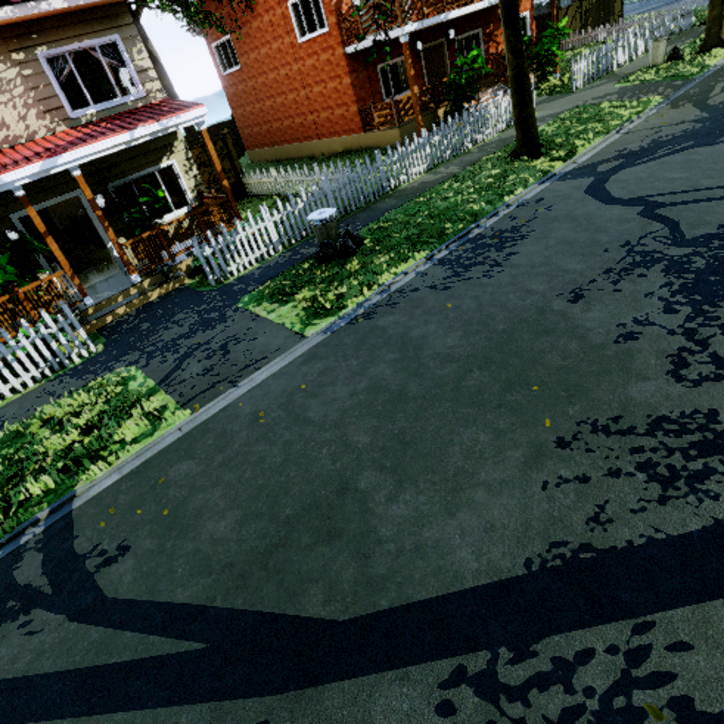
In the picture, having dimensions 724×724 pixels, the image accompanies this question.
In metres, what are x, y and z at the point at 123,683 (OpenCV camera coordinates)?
(-1.96, 2.63, 3.82)

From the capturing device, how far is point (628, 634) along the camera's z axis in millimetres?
3234

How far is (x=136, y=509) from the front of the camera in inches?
218

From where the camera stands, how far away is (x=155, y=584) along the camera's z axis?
4554 mm

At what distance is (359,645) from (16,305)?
1090 centimetres

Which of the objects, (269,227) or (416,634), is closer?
(416,634)

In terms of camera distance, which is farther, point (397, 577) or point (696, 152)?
point (696, 152)

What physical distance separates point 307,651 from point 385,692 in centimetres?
69

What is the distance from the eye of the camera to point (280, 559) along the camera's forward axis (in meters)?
4.42

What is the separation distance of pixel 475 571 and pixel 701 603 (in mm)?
1495

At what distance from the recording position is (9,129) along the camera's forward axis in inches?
414

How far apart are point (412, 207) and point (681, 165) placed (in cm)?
574

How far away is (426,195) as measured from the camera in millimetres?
12633

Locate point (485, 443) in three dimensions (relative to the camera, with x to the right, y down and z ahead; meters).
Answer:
(1.28, 0.84, 4.96)

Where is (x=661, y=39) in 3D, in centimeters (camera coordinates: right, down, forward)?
(1121, -1215, 1800)

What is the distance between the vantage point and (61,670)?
4059mm

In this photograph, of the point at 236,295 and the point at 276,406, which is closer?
the point at 276,406

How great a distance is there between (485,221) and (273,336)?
533 cm

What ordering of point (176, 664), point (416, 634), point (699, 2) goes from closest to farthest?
point (416, 634)
point (176, 664)
point (699, 2)

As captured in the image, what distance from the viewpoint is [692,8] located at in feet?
77.9

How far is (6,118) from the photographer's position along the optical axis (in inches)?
411

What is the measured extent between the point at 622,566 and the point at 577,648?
73cm

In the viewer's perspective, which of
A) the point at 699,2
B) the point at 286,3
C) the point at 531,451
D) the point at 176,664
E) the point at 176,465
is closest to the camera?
the point at 176,664
